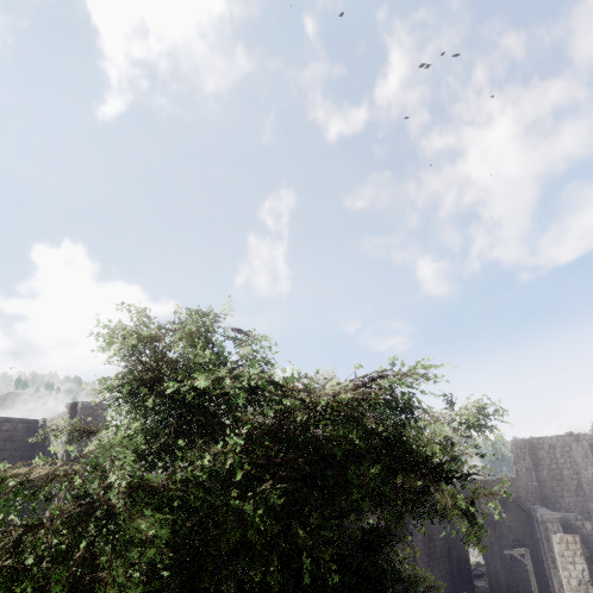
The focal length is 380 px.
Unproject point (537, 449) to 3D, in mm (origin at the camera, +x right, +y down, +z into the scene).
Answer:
(23414, 15029, 33795)

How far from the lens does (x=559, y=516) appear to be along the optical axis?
23.7m

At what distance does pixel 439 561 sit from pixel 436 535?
2.11 m

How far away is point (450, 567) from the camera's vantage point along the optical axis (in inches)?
1259

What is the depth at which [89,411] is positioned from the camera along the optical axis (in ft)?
62.7

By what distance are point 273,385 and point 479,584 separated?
4640 cm

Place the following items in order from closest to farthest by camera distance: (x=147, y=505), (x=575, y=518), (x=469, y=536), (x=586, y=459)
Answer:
(x=147, y=505) → (x=469, y=536) → (x=575, y=518) → (x=586, y=459)

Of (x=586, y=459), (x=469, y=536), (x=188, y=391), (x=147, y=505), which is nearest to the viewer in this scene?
(x=147, y=505)

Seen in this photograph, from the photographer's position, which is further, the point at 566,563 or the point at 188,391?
the point at 566,563

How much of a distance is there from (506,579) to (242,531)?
37909 millimetres

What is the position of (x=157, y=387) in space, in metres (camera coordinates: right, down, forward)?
(-2.47, 1.72, 7.02)

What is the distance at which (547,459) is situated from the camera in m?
33.1

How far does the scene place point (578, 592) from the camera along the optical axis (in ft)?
59.7

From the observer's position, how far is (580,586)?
18262mm

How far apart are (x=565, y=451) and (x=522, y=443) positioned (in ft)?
12.0

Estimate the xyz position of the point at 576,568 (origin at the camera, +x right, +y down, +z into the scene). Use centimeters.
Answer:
(1560, 1522, 1863)

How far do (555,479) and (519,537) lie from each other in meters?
6.32

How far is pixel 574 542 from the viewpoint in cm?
1913

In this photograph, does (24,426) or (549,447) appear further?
(549,447)

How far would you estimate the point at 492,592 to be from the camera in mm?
30218

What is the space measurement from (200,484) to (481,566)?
185ft

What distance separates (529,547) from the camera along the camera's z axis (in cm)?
3100

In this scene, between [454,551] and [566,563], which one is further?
[454,551]
